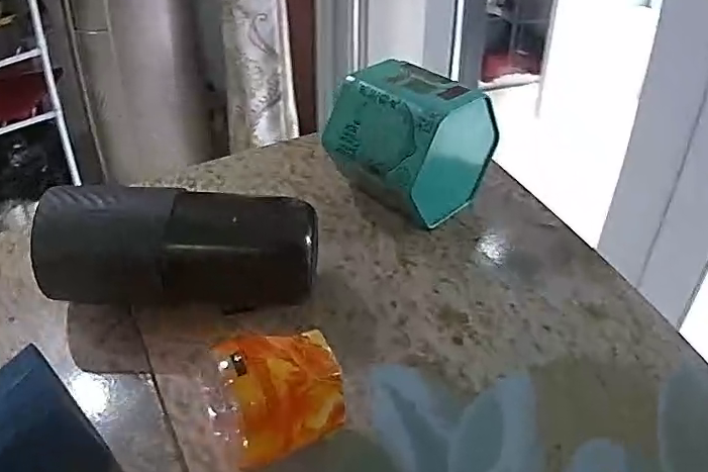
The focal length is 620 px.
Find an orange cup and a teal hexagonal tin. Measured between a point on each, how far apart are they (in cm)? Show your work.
Orange cup: at (284, 398), depth ≈ 28.0 cm
Teal hexagonal tin: at (415, 138), depth ≈ 39.5 cm
Gap in the image plane ≈ 16.9 cm
Depth gap = 39.5 − 28.0 = 11.5 cm
Total distance = √(gap in the image plane² + depth gap²) = √(16.9² + 11.5²) = 20.4 cm
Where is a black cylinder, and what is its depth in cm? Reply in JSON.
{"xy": [178, 250], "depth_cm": 34.4}
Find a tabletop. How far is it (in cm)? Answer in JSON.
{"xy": [471, 305], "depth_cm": 40.0}
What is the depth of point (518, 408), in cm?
34.3
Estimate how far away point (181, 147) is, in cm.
162.8
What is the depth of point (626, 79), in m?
2.22
